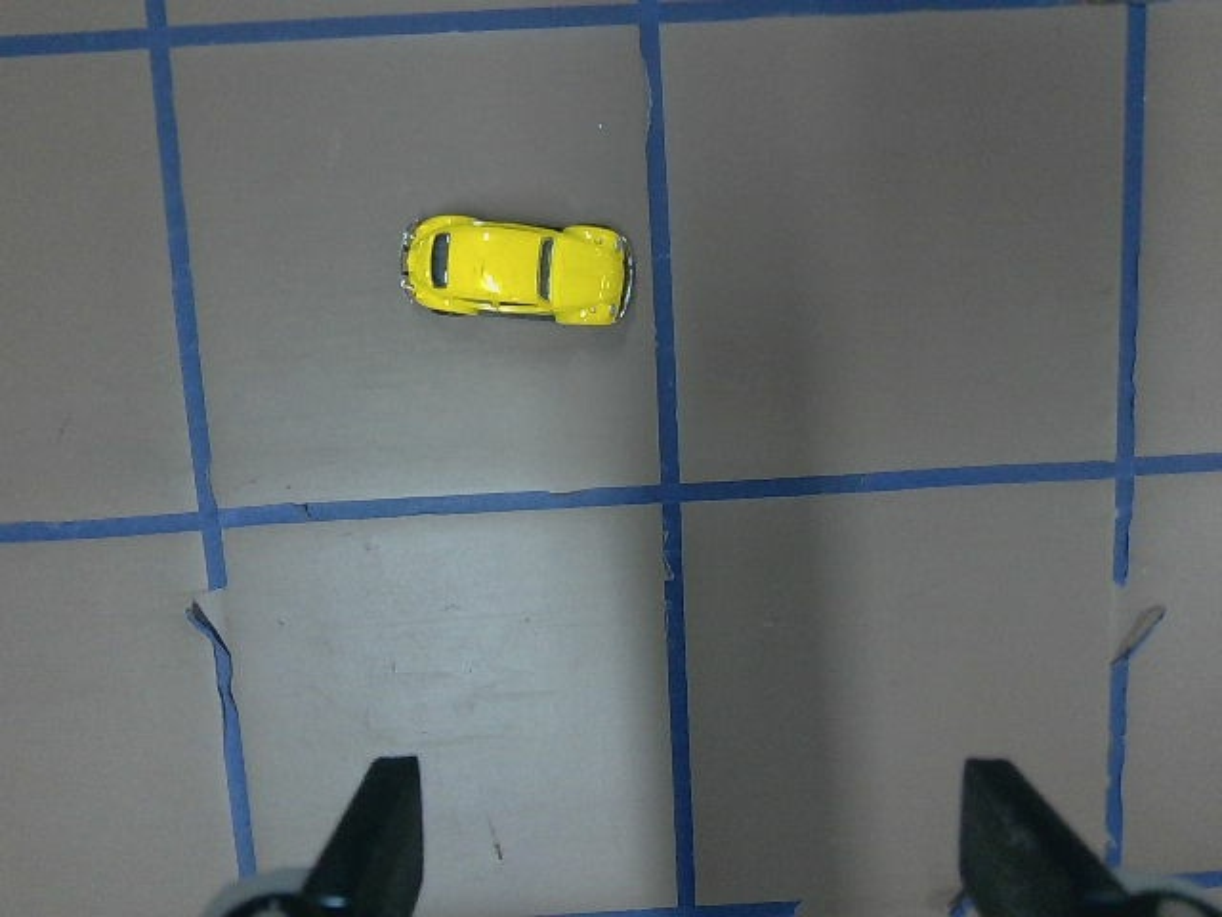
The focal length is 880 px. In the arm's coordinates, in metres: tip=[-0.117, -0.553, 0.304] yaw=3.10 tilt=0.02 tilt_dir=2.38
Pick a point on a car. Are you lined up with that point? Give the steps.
Car: pixel (468, 266)
Where the gripper would land: (632, 502)
Error right in the picture ≈ -0.078 m
Error up in the picture ≈ 0.120 m
Picture right, in the arm's axes = (cos(yaw), sin(yaw)) = (cos(3.10), sin(3.10)) = (-0.999, 0.042)
Picture up, in the arm's axes = (-sin(yaw), cos(yaw)) = (-0.042, -0.999)
Move = error right × picture right + error up × picture up = -0.078 × (-0.999, 0.042) + 0.120 × (-0.042, -0.999) = (0.073, -0.123) m
New position = tip + move = (-0.117, -0.553) + (0.073, -0.123) = (-0.044, -0.676) m
Distance to move = √(0.073² + (-0.123)²) = 0.143 m
Lined up (within 0.02 m)? 0.143 ≥ 0.02, so no
